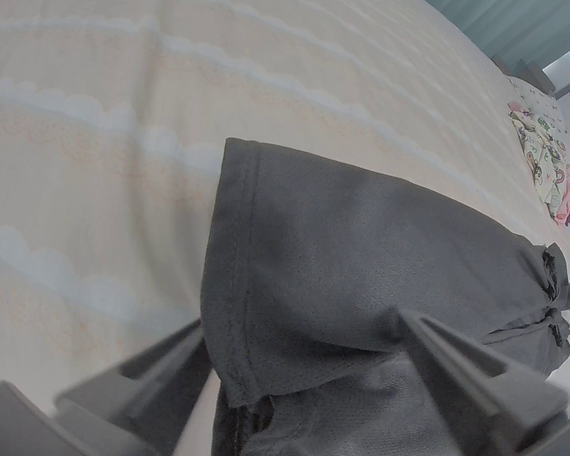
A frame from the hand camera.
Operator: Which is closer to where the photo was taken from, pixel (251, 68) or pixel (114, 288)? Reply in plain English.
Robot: It looks like pixel (114, 288) is nearer.
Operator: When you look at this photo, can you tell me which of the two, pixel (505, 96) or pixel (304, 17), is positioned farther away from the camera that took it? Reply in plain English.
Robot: Farther: pixel (505, 96)
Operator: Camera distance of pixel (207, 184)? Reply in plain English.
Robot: Maybe 10.6 cm.
